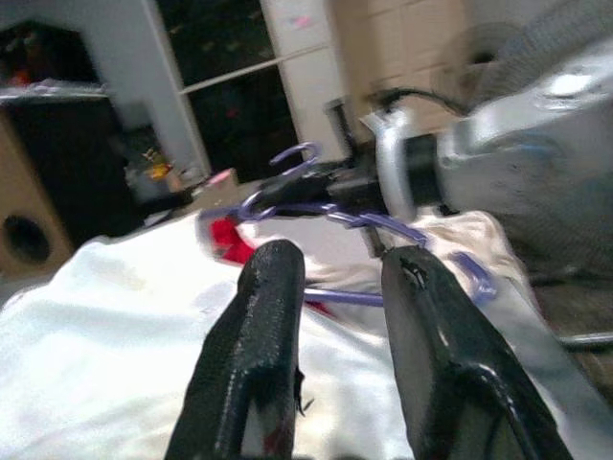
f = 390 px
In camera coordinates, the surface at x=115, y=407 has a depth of 16.3 cm.
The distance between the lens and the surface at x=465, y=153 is 21.8 cm.
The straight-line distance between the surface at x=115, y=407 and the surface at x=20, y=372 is 5.0 cm.
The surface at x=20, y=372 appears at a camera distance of 17.3 cm.
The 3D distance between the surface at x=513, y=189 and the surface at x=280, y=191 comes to 16.0 cm.
